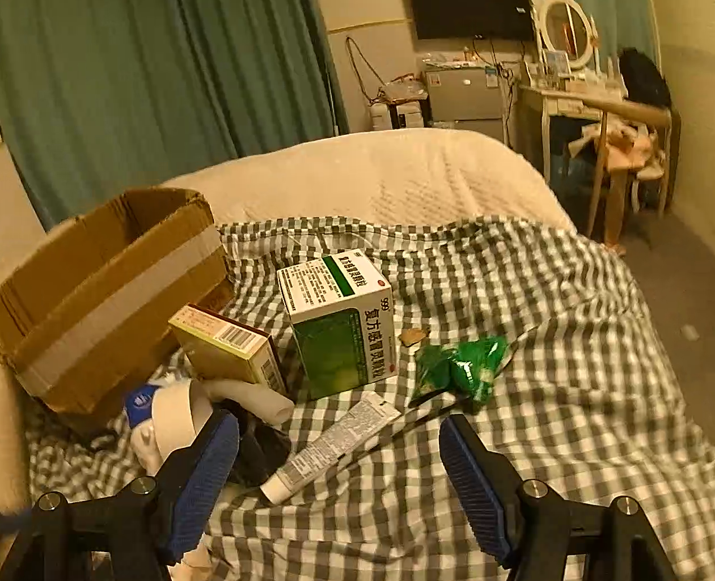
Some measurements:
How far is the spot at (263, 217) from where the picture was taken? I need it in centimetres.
I'd say 51.1 cm.
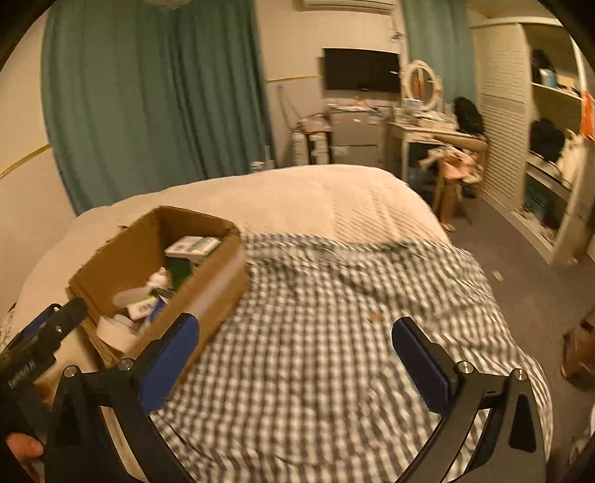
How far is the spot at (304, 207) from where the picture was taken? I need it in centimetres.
I'd say 57.5 cm.
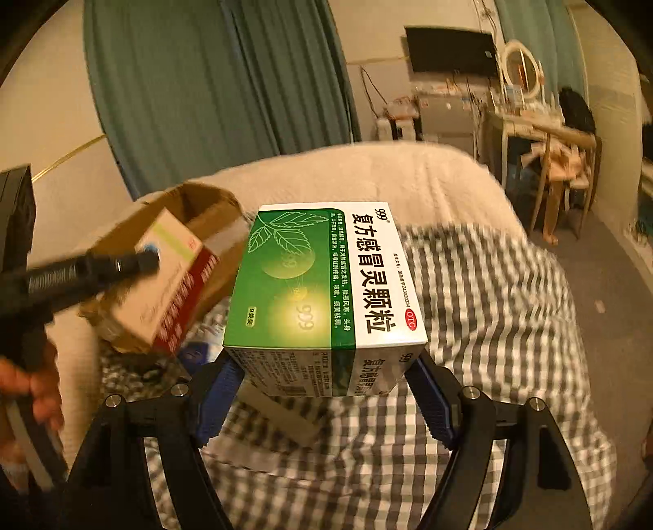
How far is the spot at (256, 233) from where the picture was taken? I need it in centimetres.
I'd say 11.7 cm.
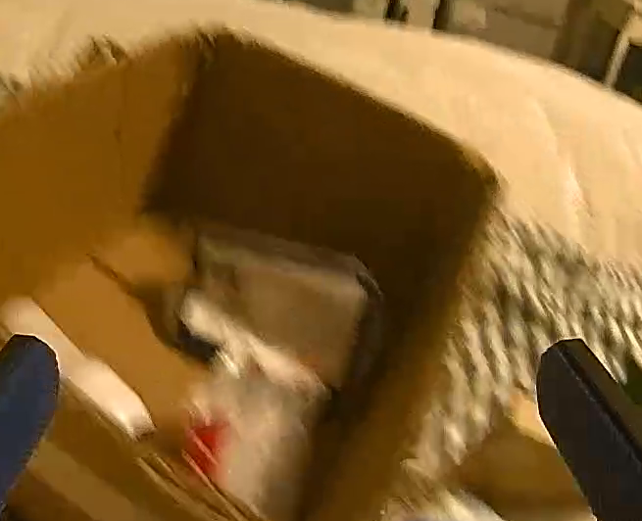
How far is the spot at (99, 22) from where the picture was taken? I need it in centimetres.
I'd say 56.2 cm.
